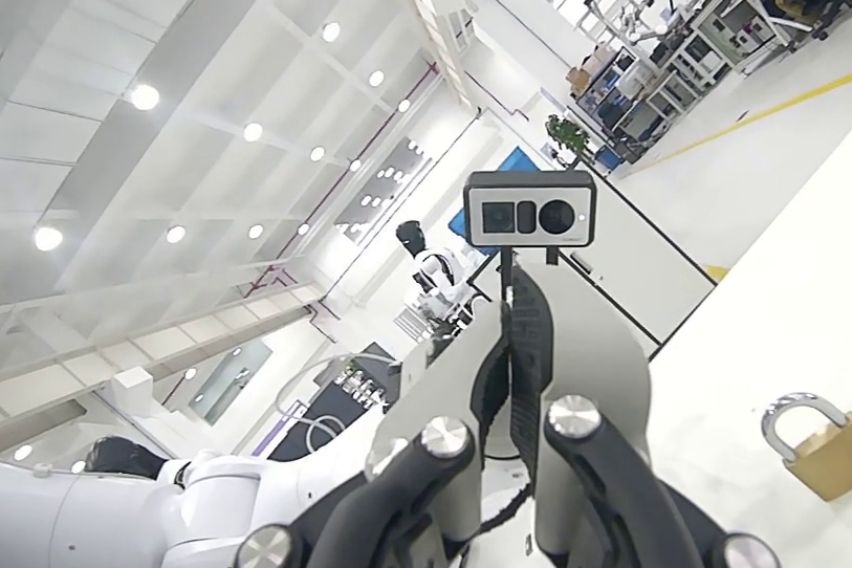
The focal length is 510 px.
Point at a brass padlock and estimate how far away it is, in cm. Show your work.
Location: (830, 454)
Endpoints: (793, 475), (849, 412)
Apparent span = sqrt((849 - 793)**2 + (475 - 412)**2) = 84 px
Actual span ~ 4.4 cm
Depth = focal length * actual span / apparent span = 510 * 4.4 / 84 = 26.7 cm
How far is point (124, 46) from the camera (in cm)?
297.3
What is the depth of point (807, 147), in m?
2.600
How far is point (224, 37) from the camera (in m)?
3.572
